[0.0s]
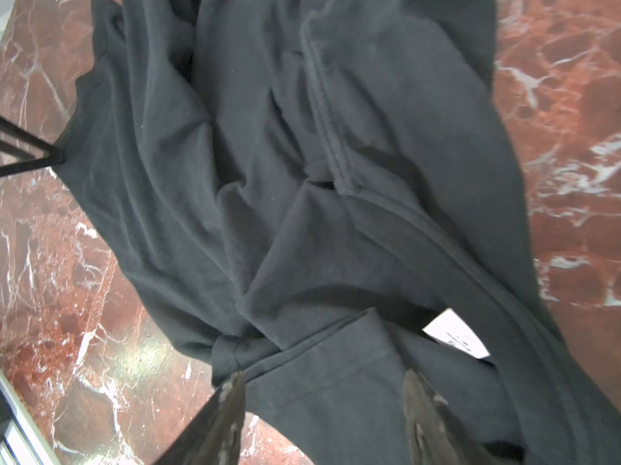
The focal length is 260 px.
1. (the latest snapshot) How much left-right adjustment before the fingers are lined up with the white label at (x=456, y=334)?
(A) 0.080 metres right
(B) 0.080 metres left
(A) 0.080 metres right
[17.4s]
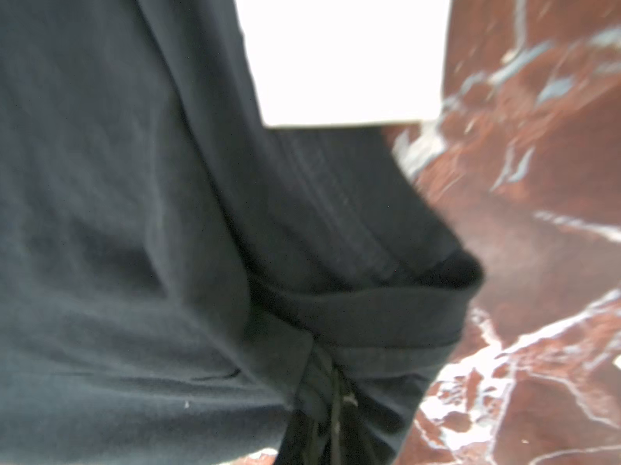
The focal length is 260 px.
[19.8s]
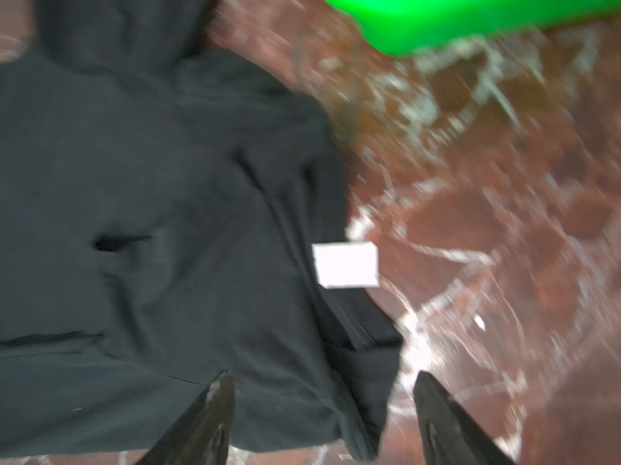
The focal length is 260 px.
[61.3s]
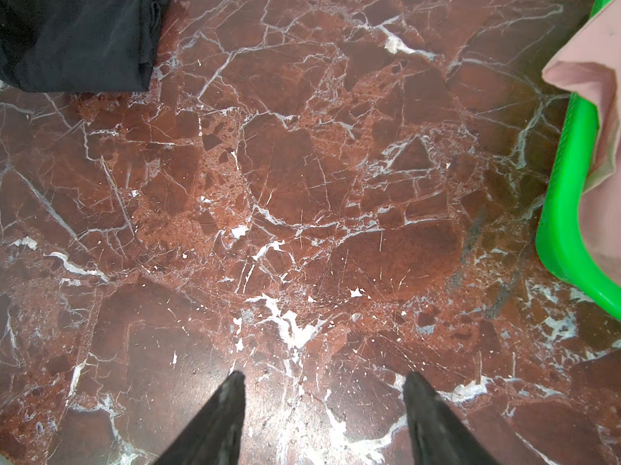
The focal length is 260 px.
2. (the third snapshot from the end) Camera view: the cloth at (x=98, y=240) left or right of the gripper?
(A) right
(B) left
(B) left
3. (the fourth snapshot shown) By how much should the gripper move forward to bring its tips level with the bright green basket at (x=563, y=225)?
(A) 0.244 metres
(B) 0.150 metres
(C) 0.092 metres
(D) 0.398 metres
(C) 0.092 metres
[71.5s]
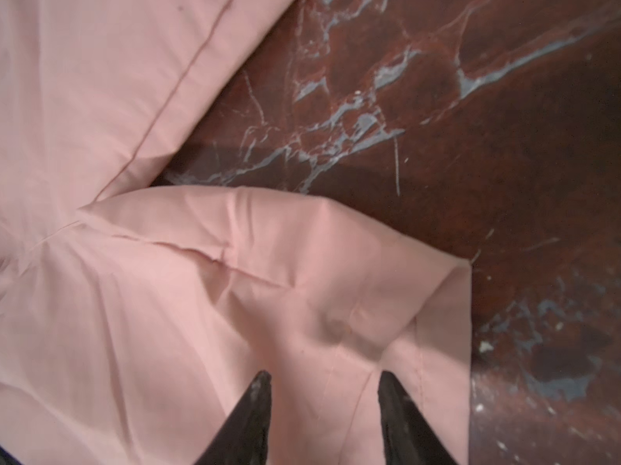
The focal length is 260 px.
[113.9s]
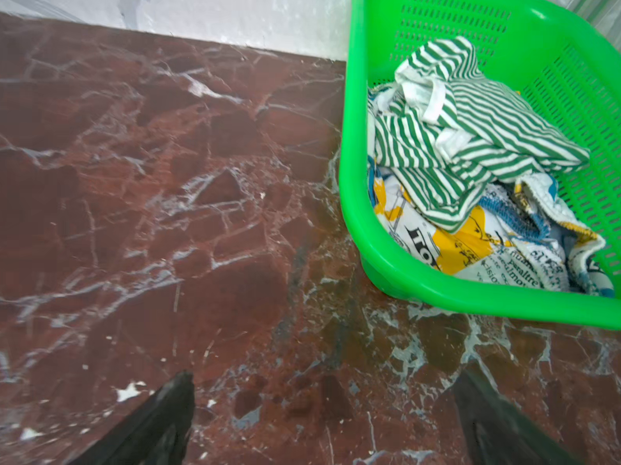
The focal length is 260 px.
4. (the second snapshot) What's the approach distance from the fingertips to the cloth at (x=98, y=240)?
0.012 metres.
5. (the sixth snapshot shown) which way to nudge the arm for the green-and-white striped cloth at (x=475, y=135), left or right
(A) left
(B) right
(B) right
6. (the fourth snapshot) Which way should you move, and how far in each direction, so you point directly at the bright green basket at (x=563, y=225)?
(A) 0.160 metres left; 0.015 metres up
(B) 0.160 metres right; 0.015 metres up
(B) 0.160 metres right; 0.015 metres up
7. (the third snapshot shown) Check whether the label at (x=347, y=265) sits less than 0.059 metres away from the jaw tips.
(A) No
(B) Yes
(A) No
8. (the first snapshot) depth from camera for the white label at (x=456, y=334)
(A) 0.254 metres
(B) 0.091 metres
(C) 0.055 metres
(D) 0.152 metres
(D) 0.152 metres
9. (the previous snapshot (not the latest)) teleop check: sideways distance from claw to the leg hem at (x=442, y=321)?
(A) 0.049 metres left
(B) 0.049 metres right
(B) 0.049 metres right
